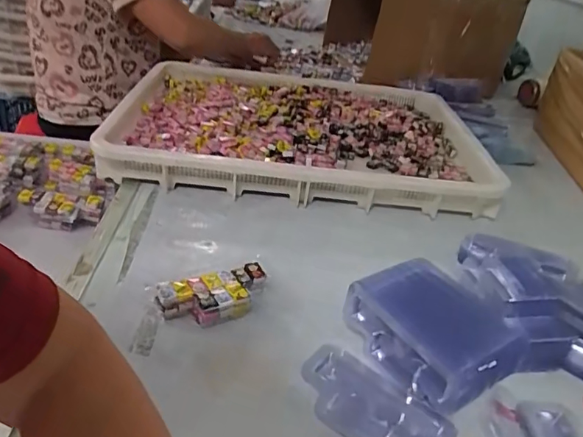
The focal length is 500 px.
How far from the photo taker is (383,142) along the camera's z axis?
2.950 feet

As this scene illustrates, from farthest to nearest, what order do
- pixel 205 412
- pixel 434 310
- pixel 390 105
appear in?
pixel 390 105, pixel 434 310, pixel 205 412

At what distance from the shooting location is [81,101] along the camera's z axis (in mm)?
1106

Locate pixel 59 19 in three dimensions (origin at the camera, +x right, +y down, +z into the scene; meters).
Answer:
(-0.480, -0.412, 1.030)

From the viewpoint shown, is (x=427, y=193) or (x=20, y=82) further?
(x=20, y=82)

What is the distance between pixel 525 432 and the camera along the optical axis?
0.455 metres

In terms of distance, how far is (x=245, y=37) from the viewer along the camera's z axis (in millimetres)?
1320

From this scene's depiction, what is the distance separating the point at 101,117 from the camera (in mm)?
1116

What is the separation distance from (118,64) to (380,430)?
0.978m

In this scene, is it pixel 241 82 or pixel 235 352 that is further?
pixel 241 82

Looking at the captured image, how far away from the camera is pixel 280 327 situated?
1.720 ft

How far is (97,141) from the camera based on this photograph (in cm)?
71.8

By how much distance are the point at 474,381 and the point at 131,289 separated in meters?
0.360

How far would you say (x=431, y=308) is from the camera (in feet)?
1.596

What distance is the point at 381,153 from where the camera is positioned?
0.876 m

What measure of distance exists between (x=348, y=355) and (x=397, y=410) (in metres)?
0.067

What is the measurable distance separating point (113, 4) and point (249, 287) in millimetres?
767

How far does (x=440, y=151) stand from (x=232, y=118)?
38.3 centimetres

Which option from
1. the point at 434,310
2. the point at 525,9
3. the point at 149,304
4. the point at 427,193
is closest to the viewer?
the point at 434,310

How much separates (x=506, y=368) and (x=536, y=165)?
650mm

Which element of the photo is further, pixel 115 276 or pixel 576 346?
pixel 115 276

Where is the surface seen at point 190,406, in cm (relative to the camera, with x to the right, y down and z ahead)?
(-8.7, 16.2, 43.0)

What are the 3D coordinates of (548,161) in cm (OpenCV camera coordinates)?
(50.7, -11.2, 98.2)
